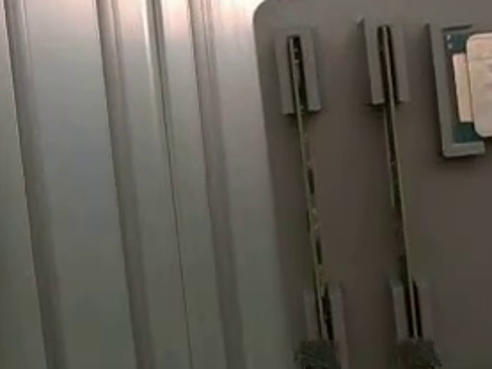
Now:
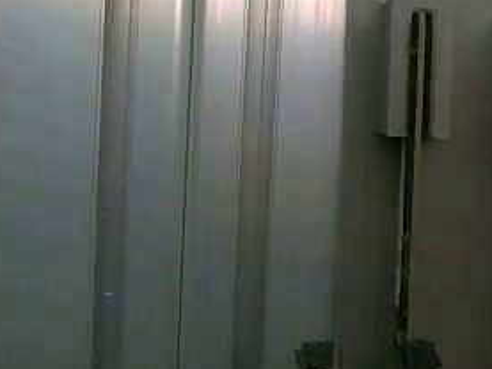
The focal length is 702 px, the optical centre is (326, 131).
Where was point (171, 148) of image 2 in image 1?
[157, 141]
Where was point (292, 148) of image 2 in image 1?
[233, 129]
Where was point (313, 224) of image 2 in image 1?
[254, 176]
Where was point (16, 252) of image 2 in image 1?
[70, 221]
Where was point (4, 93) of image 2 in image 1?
[46, 121]
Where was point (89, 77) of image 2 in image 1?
[98, 103]
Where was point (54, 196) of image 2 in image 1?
[88, 182]
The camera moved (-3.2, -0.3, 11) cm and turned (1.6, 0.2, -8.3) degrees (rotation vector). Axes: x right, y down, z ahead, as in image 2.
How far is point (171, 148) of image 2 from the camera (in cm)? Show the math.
In image 1: (157, 141)
Lens distortion: small
Corrected for the turn = (157, 141) rotated by (-1.6, -0.2, 8.3) degrees = (153, 136)
Parallax in x = 153 − 171 = -18 px
Pixels from centre = 153 − 326 = -173 px
Depth = (focal length × move right − pixels from centre × move ahead) ÷ parallax = (702 × (-3.2) − (-173) × 11) ÷ (-18) = (-2246.4 − (-1903)) ÷ (-18) = -343.4 ÷ (-18) = 19.1 cm
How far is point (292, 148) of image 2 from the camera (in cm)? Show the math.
In image 1: (233, 129)
Lens distortion: small
Corrected for the turn = (233, 129) rotated by (-1.6, -0.2, 8.3) degrees = (230, 135)
Parallax in x = 230 − 292 = -62 px
Pixels from centre = 230 − 326 = -96 px
Depth = (focal length × move right − pixels from centre × move ahead) ÷ parallax = (702 × (-3.2) − (-96) × 11) ÷ (-62) = (-2246.4 − (-1056)) ÷ (-62) = -1190.4 ÷ (-62) = 19.2 cm
